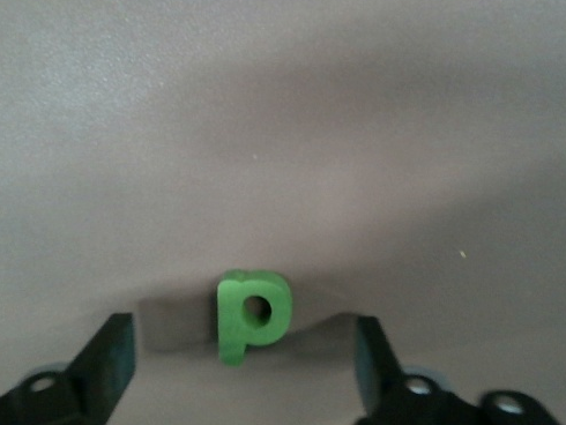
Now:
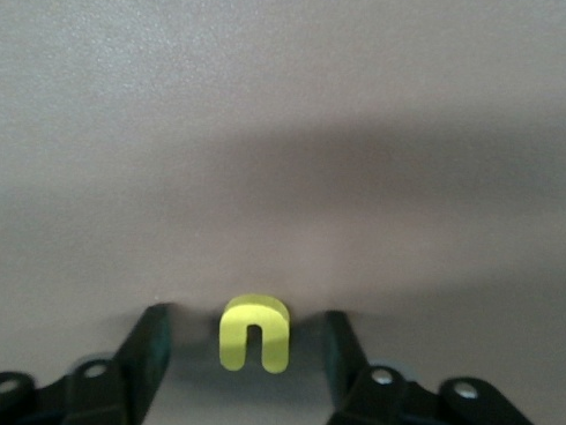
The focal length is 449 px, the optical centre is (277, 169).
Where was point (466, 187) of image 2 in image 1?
out of view
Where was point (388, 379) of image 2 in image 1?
on the gripper
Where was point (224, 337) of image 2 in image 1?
out of view
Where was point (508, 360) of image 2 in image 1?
out of view
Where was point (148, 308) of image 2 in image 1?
on the gripper
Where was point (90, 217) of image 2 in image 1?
out of view
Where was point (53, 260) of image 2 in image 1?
out of view
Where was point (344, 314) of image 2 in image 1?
on the gripper
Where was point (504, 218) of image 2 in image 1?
out of view
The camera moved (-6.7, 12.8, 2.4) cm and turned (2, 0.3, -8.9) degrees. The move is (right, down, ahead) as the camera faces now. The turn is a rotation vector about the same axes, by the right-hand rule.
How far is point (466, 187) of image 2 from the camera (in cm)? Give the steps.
In image 1: out of view, so can't triangulate
Estimated depth: about 14.2 cm
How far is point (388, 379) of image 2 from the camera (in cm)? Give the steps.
In image 1: it moves with the camera, so can't triangulate
Estimated depth: about 11.1 cm
